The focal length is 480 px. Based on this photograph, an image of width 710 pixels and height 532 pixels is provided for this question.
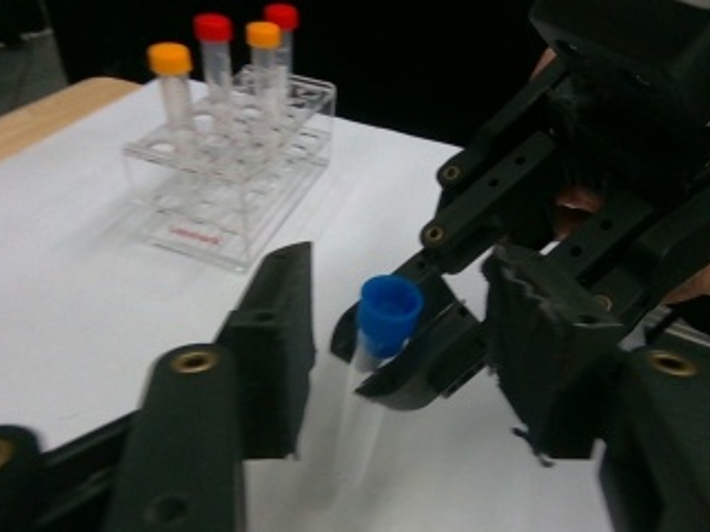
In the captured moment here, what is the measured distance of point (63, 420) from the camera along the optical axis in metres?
0.233

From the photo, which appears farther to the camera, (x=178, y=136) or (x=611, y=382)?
(x=178, y=136)

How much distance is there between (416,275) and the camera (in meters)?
0.149

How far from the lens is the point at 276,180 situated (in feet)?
1.272

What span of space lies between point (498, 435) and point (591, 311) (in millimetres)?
196

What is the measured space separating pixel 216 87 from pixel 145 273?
137 mm

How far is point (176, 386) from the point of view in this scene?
6.6 centimetres

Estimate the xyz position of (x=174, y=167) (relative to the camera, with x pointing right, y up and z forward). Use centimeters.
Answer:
(-10.7, 5.9, 28.6)

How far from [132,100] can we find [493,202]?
460 mm

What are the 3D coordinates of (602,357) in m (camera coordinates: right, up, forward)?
(0.037, -0.014, 0.071)

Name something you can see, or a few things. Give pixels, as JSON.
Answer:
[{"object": "clear rack", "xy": [231, 167]}]

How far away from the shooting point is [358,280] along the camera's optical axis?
326mm

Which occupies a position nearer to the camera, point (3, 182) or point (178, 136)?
point (178, 136)

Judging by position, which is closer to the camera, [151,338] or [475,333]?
[475,333]

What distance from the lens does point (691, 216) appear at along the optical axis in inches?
4.44

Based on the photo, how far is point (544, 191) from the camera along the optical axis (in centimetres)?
15.7

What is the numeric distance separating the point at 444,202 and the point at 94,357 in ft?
0.688

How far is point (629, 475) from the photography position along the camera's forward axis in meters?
0.065
